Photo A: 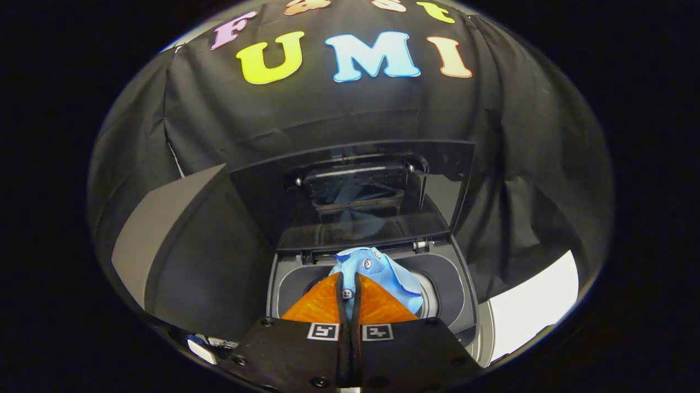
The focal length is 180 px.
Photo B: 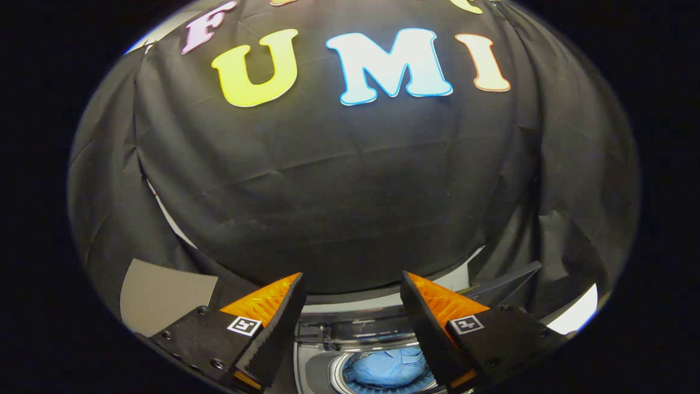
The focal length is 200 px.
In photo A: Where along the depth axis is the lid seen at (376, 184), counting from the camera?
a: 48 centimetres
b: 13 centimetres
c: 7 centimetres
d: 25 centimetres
d
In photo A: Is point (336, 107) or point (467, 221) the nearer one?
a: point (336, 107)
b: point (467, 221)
a
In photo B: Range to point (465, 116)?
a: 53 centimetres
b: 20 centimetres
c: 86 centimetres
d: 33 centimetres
a
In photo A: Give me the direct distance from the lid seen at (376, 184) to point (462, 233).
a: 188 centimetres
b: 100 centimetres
b
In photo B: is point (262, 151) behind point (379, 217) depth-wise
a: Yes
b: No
b
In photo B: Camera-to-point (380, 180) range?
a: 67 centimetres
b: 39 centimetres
a
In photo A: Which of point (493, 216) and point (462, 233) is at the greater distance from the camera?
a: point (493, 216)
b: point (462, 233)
b
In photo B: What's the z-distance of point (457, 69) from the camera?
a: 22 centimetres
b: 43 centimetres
b
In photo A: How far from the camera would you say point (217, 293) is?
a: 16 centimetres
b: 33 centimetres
a
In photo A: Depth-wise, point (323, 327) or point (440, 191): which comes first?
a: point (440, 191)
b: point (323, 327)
b
